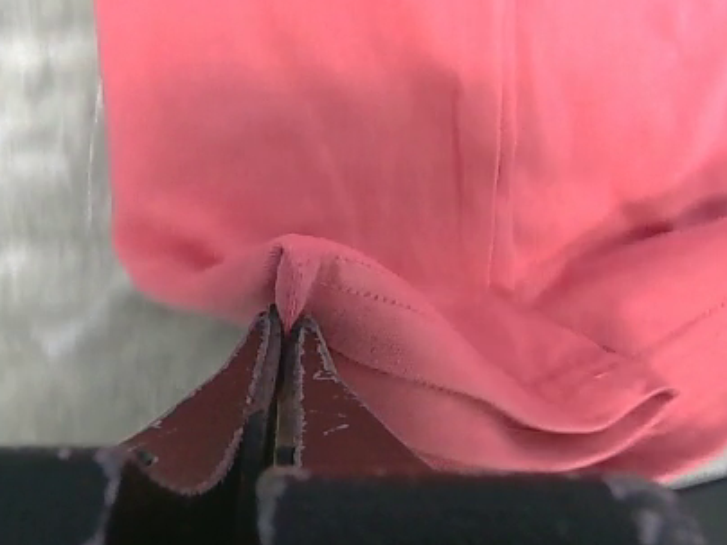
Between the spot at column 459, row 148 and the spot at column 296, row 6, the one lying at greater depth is the spot at column 459, row 148.
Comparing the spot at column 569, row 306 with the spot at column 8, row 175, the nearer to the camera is the spot at column 8, row 175.
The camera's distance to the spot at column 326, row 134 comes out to 18.9 cm.
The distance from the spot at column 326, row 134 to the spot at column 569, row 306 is 9.4 cm.
